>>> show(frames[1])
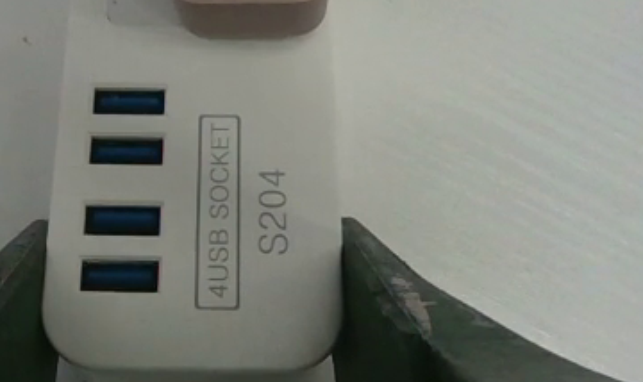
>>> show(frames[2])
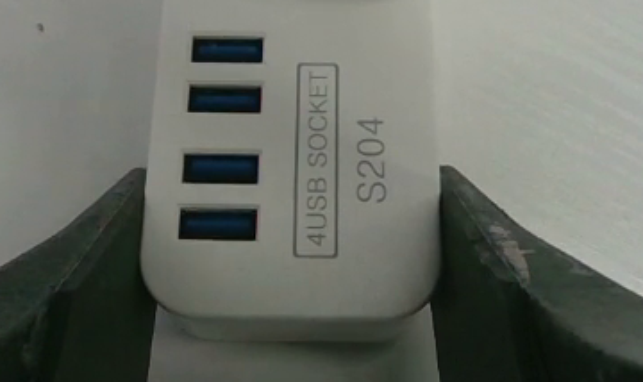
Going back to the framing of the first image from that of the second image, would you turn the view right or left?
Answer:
right
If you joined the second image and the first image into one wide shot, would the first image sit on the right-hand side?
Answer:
yes
